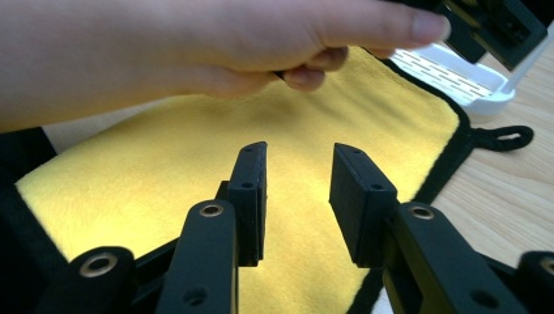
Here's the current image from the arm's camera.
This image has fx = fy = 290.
- Depth of point (x=246, y=49) from the viewer?
- From the look of it, point (x=246, y=49) is 14.4 centimetres from the camera.
- what depth is point (x=239, y=26) at
- The z-distance from the camera to point (x=239, y=26) is 13.6 centimetres.
- From the camera, how far is point (x=455, y=233)?
- Point (x=455, y=233) sits 6.3 centimetres from the camera.
- Tell me how far it is between point (x=239, y=26) and point (x=42, y=263).
- Straight-line distance, point (x=239, y=26) to point (x=42, y=263): 16.0 centimetres.
- Let me check the distance from point (x=246, y=49) to point (x=357, y=122).
- The Euclidean distance from point (x=246, y=49) to point (x=357, y=122) measures 13.4 centimetres.
- Along the viewing direction, how far away is point (x=444, y=118)?
- Point (x=444, y=118) appears at a camera distance of 25.1 centimetres.
- Quick check: how far is point (x=72, y=168) from point (x=444, y=118)?
- The Euclidean distance from point (x=72, y=168) to point (x=444, y=118) measures 29.5 centimetres.
- What's the camera depth reading for point (x=72, y=168)?
- The range from the camera to point (x=72, y=168) is 18.8 centimetres.
